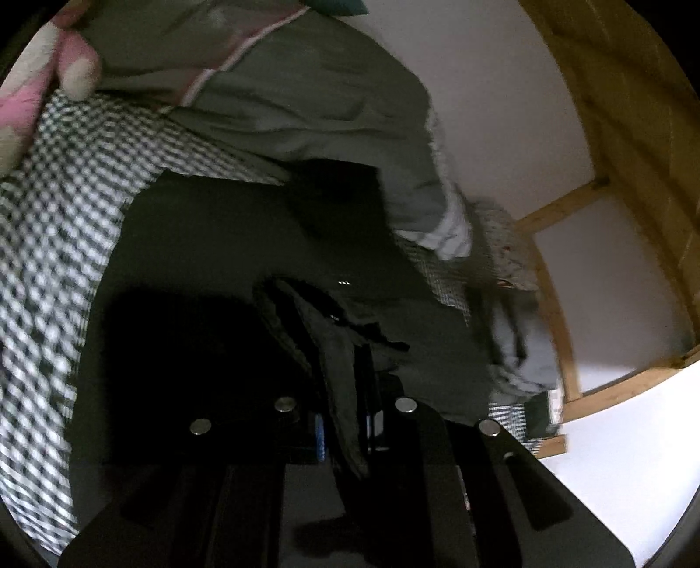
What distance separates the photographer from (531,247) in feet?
4.45

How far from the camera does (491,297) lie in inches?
25.51

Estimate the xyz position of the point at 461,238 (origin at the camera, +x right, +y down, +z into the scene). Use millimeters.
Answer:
(267, -123, 589)

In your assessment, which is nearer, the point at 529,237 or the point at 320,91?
the point at 320,91

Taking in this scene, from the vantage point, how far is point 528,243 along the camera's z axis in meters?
1.38

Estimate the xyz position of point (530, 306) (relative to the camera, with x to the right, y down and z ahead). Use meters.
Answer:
(0.494, 0.043, 0.613)

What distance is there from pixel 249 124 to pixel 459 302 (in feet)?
1.90

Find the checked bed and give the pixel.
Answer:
(53, 245)

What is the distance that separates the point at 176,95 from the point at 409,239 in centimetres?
47.3

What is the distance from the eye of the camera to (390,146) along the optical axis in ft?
1.35

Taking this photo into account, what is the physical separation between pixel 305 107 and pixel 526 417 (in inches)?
41.43

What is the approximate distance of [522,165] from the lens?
1.12m

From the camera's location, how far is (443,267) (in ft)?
2.08

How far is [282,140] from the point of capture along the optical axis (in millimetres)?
309

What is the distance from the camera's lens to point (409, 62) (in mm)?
766

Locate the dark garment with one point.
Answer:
(228,245)

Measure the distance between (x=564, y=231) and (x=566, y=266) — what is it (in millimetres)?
242

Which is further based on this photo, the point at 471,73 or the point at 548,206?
the point at 548,206

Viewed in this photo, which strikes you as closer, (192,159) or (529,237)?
(192,159)
